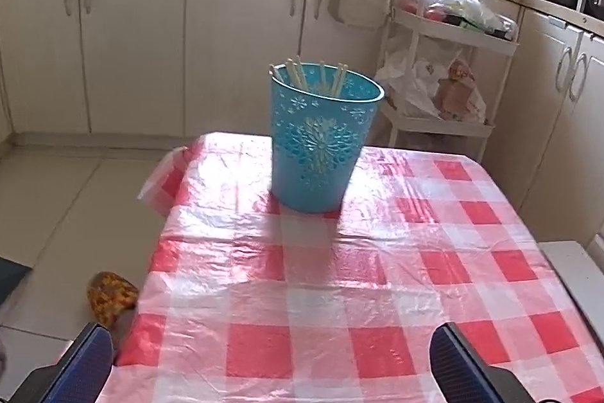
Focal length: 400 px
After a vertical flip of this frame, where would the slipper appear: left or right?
left

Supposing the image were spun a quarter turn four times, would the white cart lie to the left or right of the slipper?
right

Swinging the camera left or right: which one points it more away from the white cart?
left

